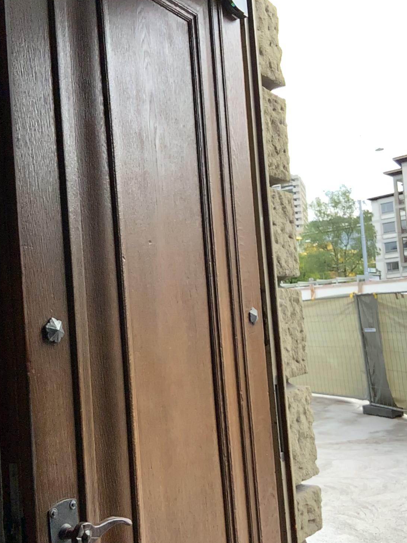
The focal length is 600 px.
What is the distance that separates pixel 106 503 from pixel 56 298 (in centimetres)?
54

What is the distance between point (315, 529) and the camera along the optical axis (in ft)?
13.3

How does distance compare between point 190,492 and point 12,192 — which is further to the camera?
point 190,492

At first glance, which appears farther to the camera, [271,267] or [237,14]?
[271,267]

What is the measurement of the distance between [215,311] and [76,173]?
707 millimetres

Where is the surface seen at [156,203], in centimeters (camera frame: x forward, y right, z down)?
(180, -14, -21)

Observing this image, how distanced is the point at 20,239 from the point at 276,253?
6.17ft

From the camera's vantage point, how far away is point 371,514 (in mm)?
4379

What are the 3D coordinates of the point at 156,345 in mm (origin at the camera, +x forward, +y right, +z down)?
(1725, -135, 215)

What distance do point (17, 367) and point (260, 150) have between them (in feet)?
4.83

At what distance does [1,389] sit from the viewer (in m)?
1.34

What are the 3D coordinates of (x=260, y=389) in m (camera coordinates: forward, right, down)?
(2.16, 0.21, 0.43)

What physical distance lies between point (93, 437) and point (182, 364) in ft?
1.41

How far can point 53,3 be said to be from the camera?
1529 millimetres

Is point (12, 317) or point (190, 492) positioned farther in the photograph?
point (190, 492)

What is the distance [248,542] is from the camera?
2.00 metres

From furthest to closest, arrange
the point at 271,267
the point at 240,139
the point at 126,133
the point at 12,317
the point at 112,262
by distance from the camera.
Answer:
1. the point at 271,267
2. the point at 240,139
3. the point at 126,133
4. the point at 112,262
5. the point at 12,317

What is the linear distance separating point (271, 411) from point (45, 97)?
138 centimetres

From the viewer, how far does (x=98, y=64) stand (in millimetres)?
1645

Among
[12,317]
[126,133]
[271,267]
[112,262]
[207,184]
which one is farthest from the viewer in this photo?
[271,267]

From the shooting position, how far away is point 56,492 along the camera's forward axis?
53.3 inches

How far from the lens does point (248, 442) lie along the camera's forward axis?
6.78 ft

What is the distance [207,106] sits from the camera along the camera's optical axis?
6.86 feet
